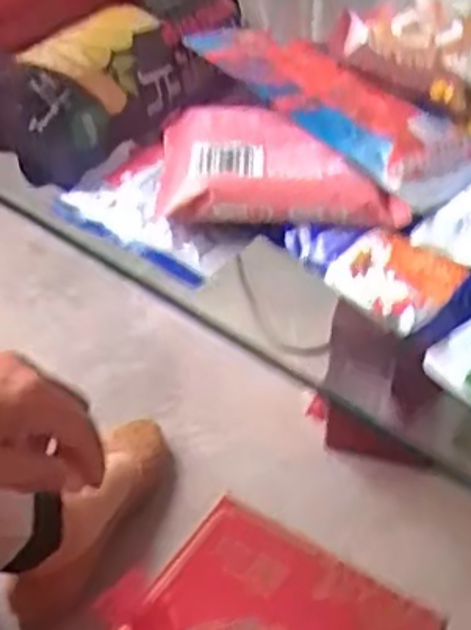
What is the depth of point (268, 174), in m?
0.49
